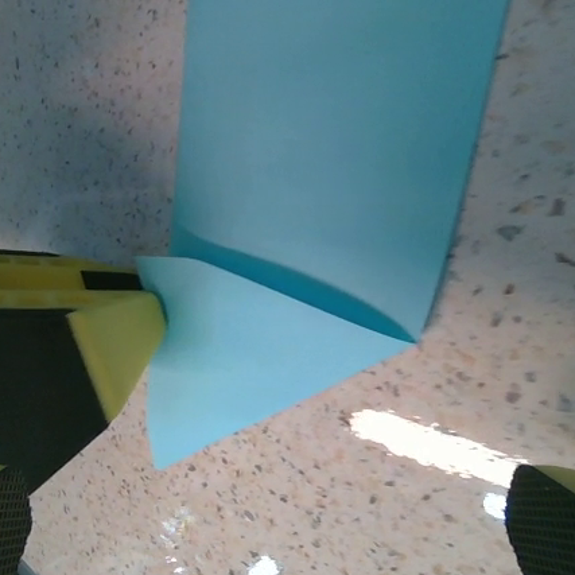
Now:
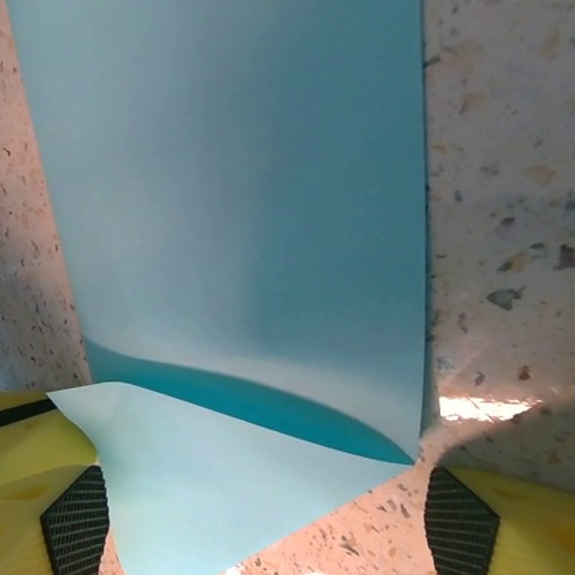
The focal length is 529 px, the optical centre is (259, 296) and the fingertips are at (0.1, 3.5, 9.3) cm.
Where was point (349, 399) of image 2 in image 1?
[376, 295]
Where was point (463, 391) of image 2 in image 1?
[463, 298]
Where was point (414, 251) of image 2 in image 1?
[453, 190]
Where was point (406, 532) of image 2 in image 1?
[393, 409]
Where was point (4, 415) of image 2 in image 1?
[91, 277]
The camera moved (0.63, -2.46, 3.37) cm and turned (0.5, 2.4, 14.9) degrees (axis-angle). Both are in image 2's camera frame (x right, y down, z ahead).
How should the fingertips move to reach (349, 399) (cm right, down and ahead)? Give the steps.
Match in image 1: (376, 295)
Lens distortion: small
Without the rotation = (376, 295) rotated by (-0.5, -2.4, -14.9) degrees = (350, 273)
Parallax in y = 273 − 399 = -126 px
Pixels from centre = 273 − 296 = -23 px
Depth = (focal length × move down − pixels from centre × move ahead) ÷ parallax = (529 × (-2.46) − (-23) × 3.37) ÷ (-126) = (-1301.34 − (-77.51)) ÷ (-126) = -1223.83 ÷ (-126) = 9.7 cm
Right of the camera = (x − centre x) × depth ÷ focal length = (349 − 259) × 9.7 ÷ 529 = 1.7 cm
Down from the camera = (y − centre y) × depth ÷ focal length = (399 − 296) × 9.7 ÷ 529 = 1.9 cm
Offset = (right, down, depth) − fingertips = (1.7, 1.9, 9.7) − (0.1, 3.5, 9.3) = (1.6, -1.6, 0.4) cm
Would closing now pinch that exact spot? maybe
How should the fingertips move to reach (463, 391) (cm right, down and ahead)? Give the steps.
Match in image 1: (463, 298)
Lens distortion: small
Without the rotation = (463, 298) rotated by (-0.5, -2.4, -14.9) degrees = (432, 254)
Parallax in y = 254 − 391 = -137 px
Pixels from centre = 254 − 296 = -42 px
Depth = (focal length × move down − pixels from centre × move ahead) ÷ parallax = (529 × (-2.46) − (-42) × 3.37) ÷ (-137) = (-1301.34 − (-141.54)) ÷ (-137) = -1159.8 ÷ (-137) = 8.5 cm
Right of the camera = (x − centre x) × depth ÷ focal length = (463 − 259) × 8.5 ÷ 529 = 3.3 cm
Down from the camera = (y − centre y) × depth ÷ focal length = (391 − 296) × 8.5 ÷ 529 = 1.5 cm
Offset = (right, down, depth) − fingertips = (3.3, 1.5, 8.5) − (0.1, 3.5, 9.3) = (3.2, -2.0, -0.8) cm
Would closing now pinch that exact spot? no
